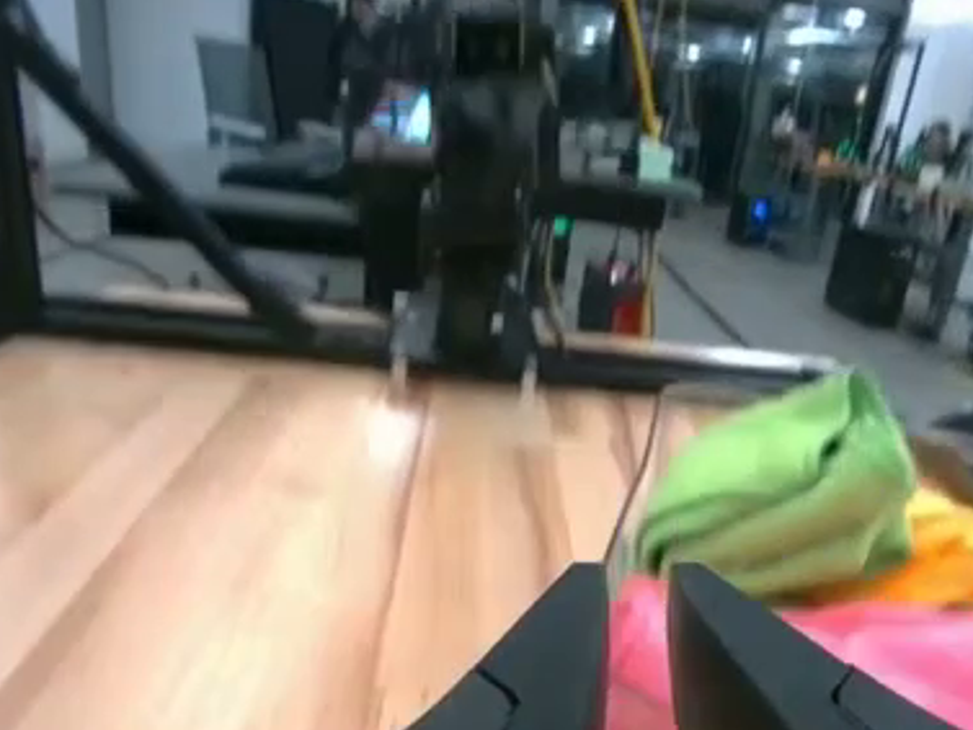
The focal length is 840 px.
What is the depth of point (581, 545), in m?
0.474
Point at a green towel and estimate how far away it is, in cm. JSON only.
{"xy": [778, 499], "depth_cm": 30.0}
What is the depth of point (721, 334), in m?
4.066
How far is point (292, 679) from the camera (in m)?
0.341
